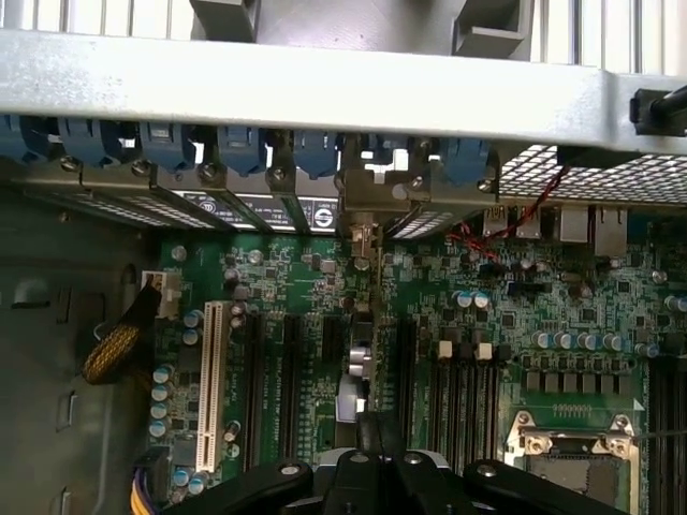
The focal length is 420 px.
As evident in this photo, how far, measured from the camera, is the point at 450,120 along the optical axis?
0.274 feet

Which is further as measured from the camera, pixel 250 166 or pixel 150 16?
pixel 150 16

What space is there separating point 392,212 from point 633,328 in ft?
0.624

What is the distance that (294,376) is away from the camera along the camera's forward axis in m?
0.229

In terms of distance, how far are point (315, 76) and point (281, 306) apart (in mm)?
164

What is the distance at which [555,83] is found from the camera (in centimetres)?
8.5

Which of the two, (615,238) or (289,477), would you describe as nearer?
(289,477)

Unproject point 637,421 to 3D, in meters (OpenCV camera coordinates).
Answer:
(0.165, 0.089, 0.234)

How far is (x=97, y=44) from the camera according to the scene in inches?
3.19

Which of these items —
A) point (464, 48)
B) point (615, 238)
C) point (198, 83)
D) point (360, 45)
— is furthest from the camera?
point (360, 45)

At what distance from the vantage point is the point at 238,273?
0.232m

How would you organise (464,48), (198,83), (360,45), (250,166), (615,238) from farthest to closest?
(360,45)
(464,48)
(615,238)
(250,166)
(198,83)

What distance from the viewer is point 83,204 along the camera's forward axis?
0.485ft

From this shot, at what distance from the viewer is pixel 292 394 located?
228 mm

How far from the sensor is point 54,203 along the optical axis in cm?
14.5

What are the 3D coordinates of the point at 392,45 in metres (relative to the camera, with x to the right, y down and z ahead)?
(0.031, -0.135, 0.261)

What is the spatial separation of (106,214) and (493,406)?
0.212m

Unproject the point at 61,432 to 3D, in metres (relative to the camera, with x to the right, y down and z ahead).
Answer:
(-0.110, 0.067, 0.164)

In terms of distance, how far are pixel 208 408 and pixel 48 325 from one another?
9.2cm

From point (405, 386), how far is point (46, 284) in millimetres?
172

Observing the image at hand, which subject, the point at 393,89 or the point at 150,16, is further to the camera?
the point at 150,16

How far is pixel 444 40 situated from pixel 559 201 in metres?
0.130

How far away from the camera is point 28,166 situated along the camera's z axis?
12.0 centimetres
